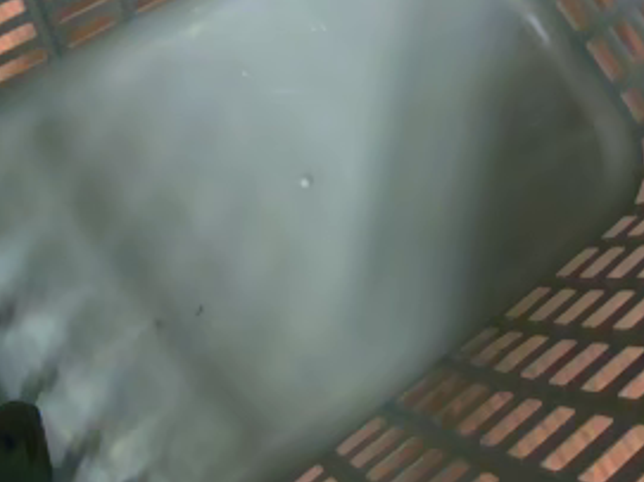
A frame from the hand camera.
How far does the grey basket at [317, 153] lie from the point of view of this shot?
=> 14.5 inches.
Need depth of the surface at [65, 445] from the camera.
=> 13.3 inches.
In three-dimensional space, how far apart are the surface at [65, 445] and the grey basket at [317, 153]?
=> 6.6 inches.
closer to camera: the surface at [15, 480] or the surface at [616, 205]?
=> The surface at [15, 480].
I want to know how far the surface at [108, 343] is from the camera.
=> 13.6 inches.
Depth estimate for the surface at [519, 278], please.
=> 14.9 inches.
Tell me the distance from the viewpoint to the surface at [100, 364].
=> 13.5 inches.
